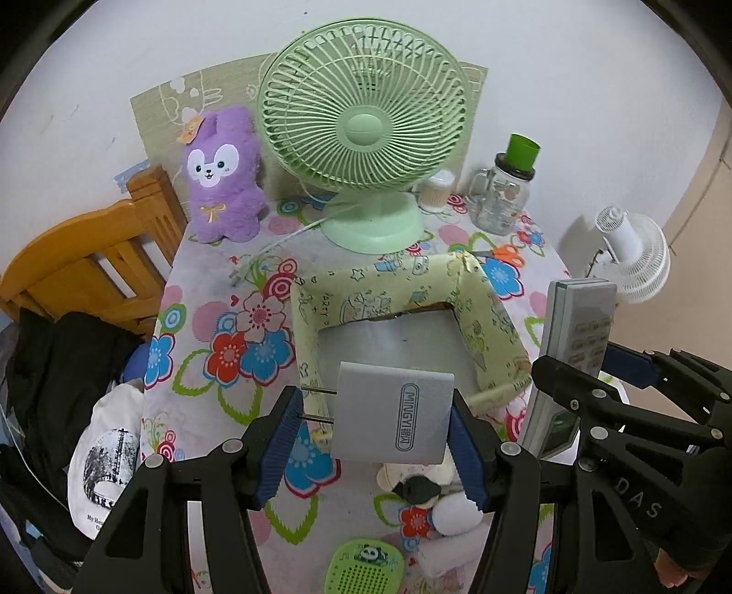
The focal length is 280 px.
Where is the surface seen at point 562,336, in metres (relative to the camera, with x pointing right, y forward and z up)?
(0.094, 0.113, -0.008)

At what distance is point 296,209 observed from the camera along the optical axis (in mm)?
468

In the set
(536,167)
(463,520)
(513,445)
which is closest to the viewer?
(513,445)

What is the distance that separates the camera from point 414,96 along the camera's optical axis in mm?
184

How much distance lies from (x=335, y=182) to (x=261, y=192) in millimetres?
176

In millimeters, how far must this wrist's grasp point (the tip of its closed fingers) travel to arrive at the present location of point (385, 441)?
34

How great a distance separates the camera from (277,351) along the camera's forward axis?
322 mm

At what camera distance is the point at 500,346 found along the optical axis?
0.836ft

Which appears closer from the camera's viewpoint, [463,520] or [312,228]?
[463,520]

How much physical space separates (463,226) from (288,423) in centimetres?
47.2

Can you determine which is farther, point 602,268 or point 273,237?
point 602,268

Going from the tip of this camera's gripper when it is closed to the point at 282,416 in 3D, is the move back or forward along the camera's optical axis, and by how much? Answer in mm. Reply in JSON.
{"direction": "back", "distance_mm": 41}

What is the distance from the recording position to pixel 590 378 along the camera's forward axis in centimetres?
9.4

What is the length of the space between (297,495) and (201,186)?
426 millimetres

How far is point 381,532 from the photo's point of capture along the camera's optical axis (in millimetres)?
222

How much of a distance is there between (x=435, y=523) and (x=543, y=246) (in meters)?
0.506

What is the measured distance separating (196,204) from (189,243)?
0.096 meters

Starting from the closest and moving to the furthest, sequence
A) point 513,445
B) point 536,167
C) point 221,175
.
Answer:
point 513,445, point 221,175, point 536,167

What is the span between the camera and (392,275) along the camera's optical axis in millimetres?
278

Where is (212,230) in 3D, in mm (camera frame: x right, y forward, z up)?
(-251, 387, 143)

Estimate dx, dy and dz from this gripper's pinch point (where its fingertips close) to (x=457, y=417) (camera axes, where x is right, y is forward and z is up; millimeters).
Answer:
(32, -37, -1)

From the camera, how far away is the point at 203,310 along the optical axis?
13.66 inches

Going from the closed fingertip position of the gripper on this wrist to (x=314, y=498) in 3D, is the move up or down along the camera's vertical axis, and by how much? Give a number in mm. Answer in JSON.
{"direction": "down", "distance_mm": 146}

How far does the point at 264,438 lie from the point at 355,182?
0.909ft

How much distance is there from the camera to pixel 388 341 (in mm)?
330

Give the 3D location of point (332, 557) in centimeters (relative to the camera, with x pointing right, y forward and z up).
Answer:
(-3.6, 19.9, -23.3)

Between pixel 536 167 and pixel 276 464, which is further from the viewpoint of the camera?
pixel 536 167
